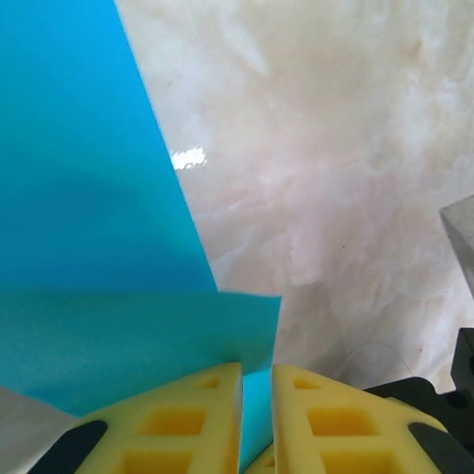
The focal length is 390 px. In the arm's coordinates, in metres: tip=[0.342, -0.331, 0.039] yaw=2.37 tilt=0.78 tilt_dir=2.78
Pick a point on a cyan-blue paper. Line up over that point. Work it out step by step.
Cyan-blue paper: pixel (87, 305)
Going straight down, the gripper lands at: (204, 349)
Offset right in the picture ≈ -0.030 m
Offset up in the picture ≈ 0.020 m
Picture right, in the arm's axes = (cos(yaw), sin(yaw)) = (cos(2.37), sin(2.37)) = (-0.717, 0.697)
Picture up, in the arm's axes = (-sin(yaw), cos(yaw)) = (-0.697, -0.717)
Move = offset right × picture right + offset up × picture up = -0.030 × (-0.717, 0.697) + 0.020 × (-0.697, -0.717) = (0.008, -0.035) m
Goal = tip + move = (0.342, -0.331) + (0.008, -0.035) = (0.350, -0.366) m
Distance to move = √(0.008² + (-0.035)²) = 0.036 m
Lined up before the move (within 0.02 m)? 0.036 ≥ 0.02, so no
